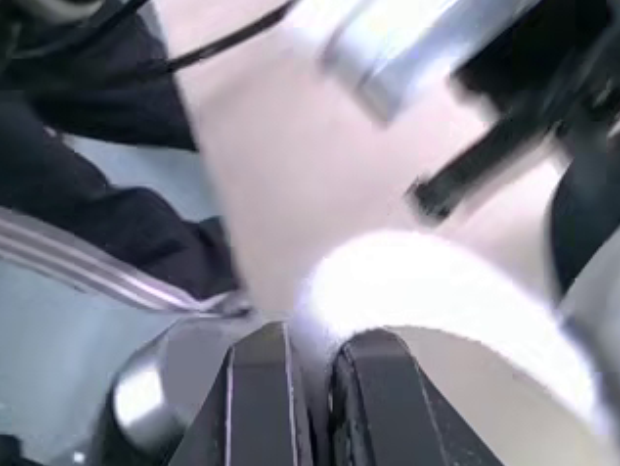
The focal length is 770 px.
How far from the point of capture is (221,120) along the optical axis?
0.340 metres

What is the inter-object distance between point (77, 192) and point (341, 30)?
2.373 feet

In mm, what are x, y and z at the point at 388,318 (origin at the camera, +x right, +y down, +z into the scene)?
(10, 11, 97)

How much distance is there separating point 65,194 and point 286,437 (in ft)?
2.511

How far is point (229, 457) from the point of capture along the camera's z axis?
69 mm

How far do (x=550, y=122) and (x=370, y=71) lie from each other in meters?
0.063

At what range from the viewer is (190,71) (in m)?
0.364

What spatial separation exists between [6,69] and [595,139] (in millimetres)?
245

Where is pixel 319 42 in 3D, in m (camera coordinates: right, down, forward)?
(0.001, -0.030, 0.124)

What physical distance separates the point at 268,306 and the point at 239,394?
20.7 centimetres

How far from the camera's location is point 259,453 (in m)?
0.069

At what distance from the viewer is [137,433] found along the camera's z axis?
0.382 meters

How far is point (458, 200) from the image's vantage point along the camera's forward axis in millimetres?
200

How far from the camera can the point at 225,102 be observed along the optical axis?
34.4cm

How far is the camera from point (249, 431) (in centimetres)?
7.2

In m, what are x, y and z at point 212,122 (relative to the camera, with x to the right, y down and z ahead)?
(-0.044, -0.049, 0.342)

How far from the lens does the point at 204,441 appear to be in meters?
0.072

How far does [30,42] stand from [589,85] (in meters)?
0.223
